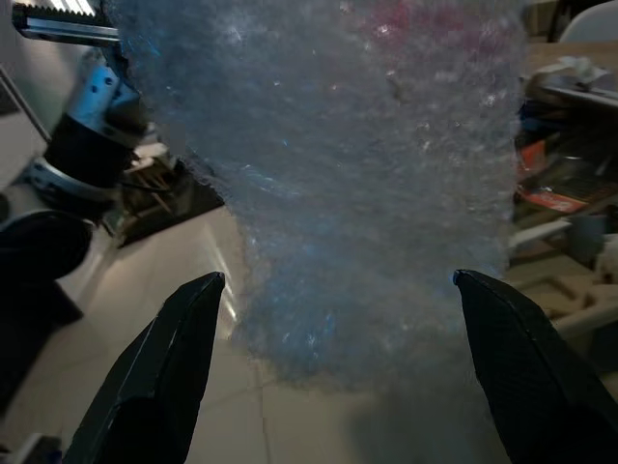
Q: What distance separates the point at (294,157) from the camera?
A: The point at (294,157) sits about 14.0 cm away.
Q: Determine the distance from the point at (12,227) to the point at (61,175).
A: Approximately 4.7 cm.
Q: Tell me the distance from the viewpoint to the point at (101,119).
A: That's 26.7 cm.
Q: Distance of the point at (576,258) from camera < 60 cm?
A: Yes.
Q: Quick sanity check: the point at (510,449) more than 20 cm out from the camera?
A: No.
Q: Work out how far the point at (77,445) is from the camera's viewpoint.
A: Estimated at 6.2 cm.
